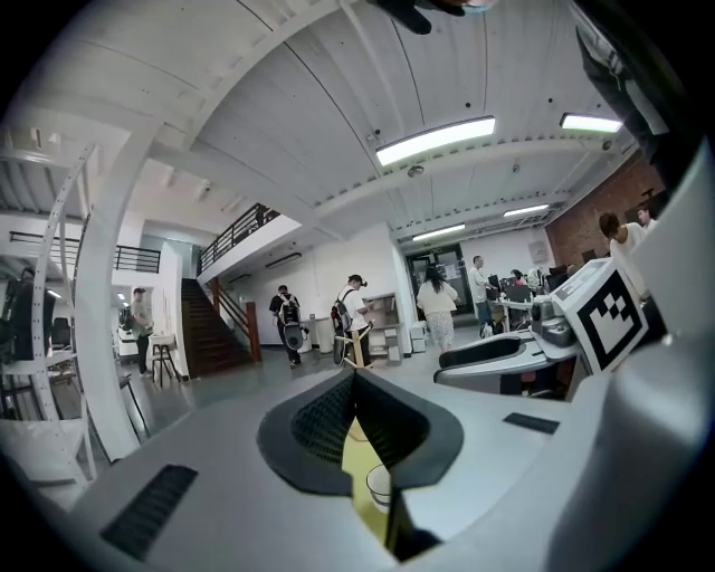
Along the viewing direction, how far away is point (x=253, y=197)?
roughly 176.5 cm
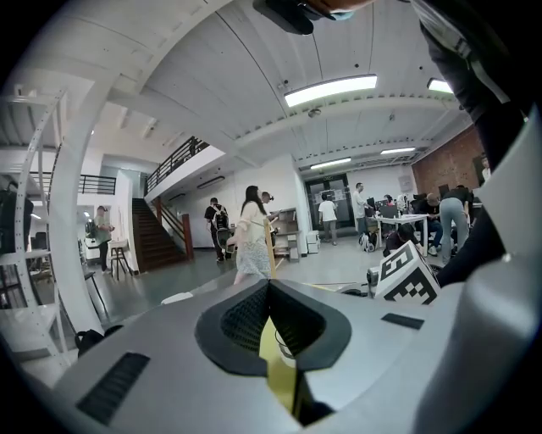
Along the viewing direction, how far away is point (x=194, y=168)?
roughly 300.7 cm
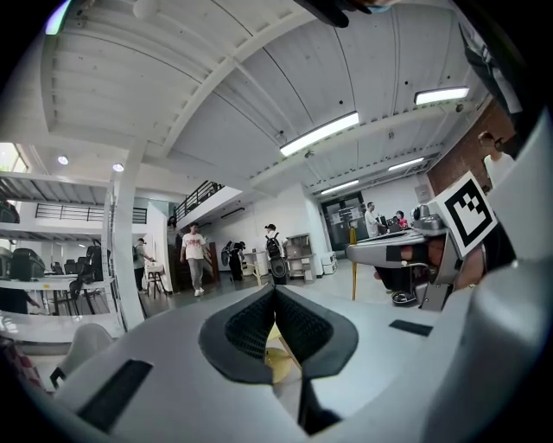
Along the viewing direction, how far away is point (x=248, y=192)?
roughly 347.6 cm
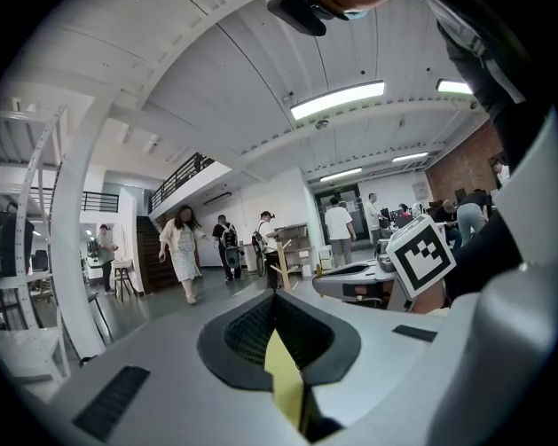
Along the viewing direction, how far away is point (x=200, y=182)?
roughly 307.6 cm
